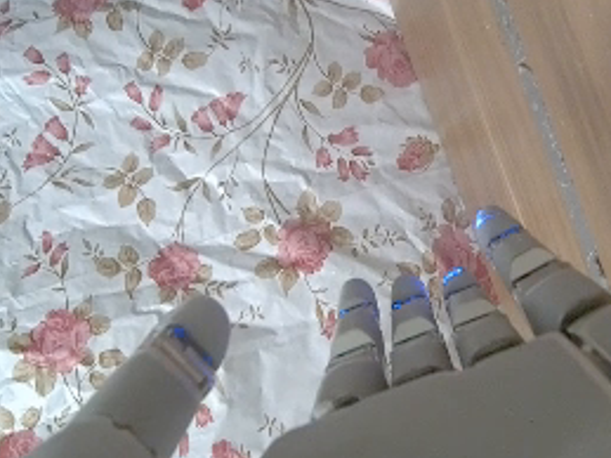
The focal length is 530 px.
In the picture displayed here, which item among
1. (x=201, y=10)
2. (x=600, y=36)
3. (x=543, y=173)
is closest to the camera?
(x=600, y=36)

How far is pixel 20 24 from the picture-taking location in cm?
59.8

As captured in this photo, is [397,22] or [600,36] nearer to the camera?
[600,36]

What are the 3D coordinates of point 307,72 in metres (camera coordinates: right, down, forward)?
(0.007, -0.147, 0.555)

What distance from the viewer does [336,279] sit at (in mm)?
515

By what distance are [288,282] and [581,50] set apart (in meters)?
0.35

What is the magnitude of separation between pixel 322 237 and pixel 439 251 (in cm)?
12.0

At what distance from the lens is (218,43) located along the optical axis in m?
0.57

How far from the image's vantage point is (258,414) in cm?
49.9

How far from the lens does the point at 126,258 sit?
1.795 feet

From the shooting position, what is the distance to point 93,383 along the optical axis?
0.52m

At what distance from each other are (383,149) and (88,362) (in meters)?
0.33

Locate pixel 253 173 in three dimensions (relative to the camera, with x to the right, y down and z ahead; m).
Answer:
(-0.046, -0.050, 0.545)

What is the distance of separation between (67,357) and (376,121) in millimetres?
356

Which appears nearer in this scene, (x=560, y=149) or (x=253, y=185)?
(x=560, y=149)

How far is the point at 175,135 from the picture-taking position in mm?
563

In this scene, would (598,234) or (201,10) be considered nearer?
(598,234)

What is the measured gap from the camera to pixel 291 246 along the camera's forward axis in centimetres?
52.6

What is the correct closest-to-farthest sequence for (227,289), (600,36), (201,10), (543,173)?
(600,36)
(543,173)
(227,289)
(201,10)

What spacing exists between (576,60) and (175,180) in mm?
414

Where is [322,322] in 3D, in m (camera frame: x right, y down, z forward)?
(0.020, 0.084, 0.514)

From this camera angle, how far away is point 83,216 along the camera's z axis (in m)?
0.56

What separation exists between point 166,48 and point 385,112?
22.8 cm
